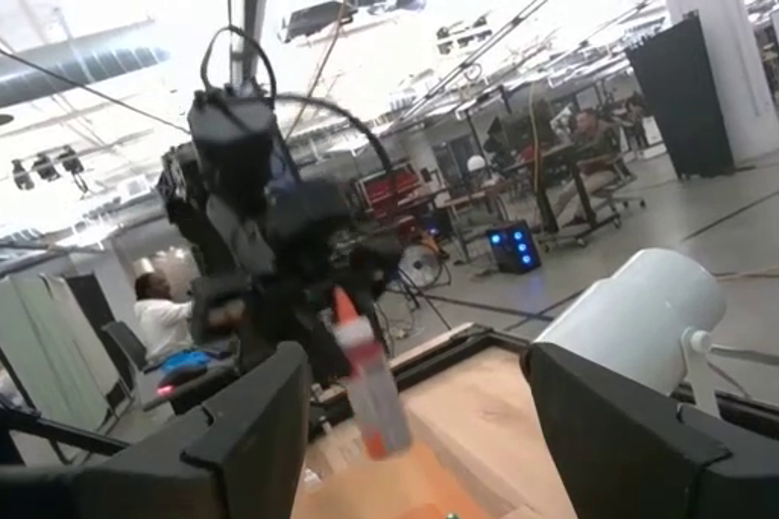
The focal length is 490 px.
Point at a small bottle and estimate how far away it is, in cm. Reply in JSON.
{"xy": [378, 415], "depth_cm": 34.1}
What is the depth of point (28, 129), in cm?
424.3
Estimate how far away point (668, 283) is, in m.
0.391
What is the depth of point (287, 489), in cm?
8.6
